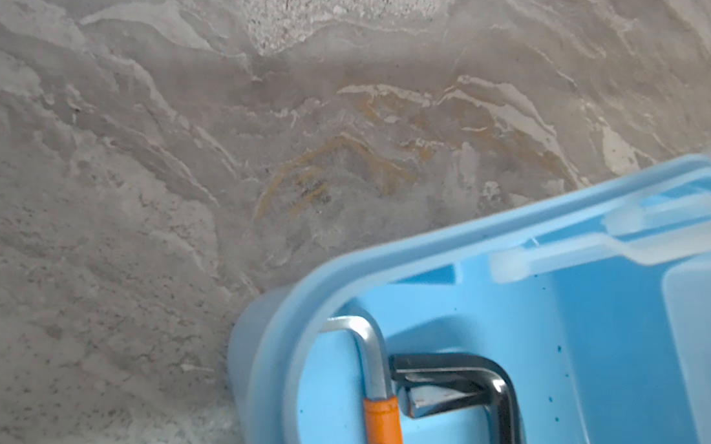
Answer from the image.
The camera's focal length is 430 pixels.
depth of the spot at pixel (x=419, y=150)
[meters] around 0.177 m
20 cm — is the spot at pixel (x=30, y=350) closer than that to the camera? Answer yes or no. yes
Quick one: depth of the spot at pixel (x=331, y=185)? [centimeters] around 15.8 cm
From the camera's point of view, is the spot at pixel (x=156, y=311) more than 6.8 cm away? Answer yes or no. yes
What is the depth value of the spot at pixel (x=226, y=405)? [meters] around 0.133 m
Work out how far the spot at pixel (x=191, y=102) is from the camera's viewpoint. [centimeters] around 13.9 cm
